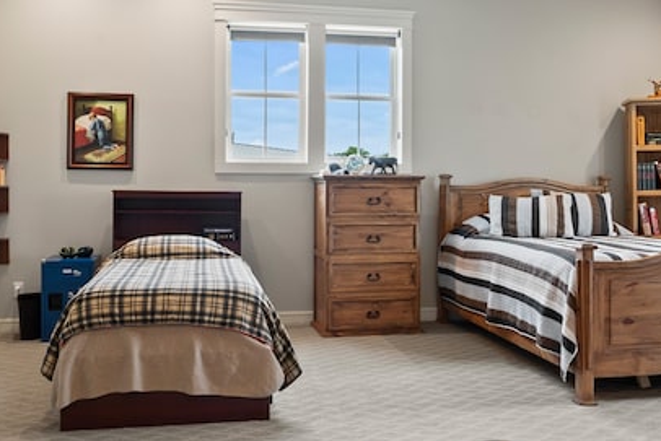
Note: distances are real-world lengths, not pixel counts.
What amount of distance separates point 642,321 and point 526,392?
727mm

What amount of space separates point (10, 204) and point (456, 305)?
3593mm

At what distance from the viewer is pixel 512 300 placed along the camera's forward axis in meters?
4.20

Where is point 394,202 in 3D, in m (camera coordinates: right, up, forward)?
(0.49, 0.14, 4.97)

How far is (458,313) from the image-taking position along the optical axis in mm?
5274

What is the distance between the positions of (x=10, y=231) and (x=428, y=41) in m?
3.77

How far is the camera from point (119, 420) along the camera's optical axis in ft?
9.90

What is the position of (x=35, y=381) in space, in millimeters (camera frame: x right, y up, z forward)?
(-1703, -926, 3682)

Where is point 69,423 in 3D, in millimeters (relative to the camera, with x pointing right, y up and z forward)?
(-1209, -938, 2970)

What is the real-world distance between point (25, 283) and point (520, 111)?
4.38 meters

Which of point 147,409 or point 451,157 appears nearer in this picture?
point 147,409

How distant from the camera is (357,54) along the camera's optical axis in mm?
5485

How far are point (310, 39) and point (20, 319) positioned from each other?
3.13 meters

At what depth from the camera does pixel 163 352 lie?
2.99 meters

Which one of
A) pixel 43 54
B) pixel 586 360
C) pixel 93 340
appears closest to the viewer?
pixel 93 340

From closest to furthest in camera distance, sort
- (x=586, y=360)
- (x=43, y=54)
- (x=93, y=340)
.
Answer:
(x=93, y=340), (x=586, y=360), (x=43, y=54)

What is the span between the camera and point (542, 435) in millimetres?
3018

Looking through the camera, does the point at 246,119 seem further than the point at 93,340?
Yes

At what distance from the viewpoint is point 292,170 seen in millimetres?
5270

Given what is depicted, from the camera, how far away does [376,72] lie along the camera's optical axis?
18.2 ft

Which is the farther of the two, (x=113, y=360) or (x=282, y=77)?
(x=282, y=77)

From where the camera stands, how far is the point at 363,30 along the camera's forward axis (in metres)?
5.42

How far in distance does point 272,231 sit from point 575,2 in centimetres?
343
